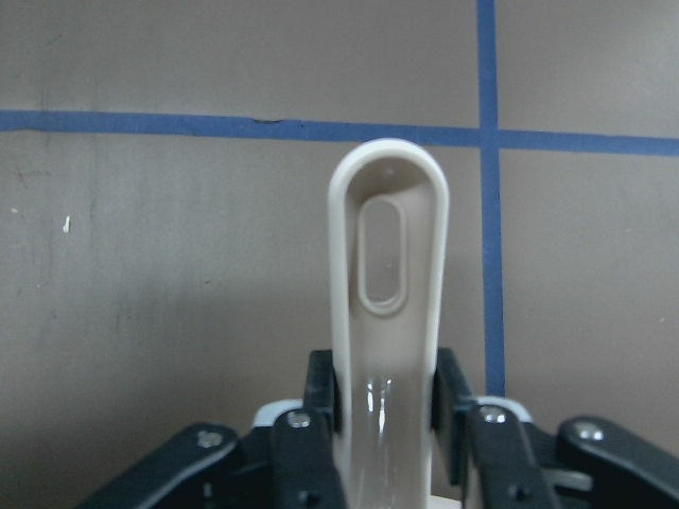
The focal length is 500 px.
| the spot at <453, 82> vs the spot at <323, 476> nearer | the spot at <323, 476> |
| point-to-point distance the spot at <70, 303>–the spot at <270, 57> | 147 millimetres |
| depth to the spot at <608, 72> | 259 millimetres |
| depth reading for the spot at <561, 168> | 251 millimetres |
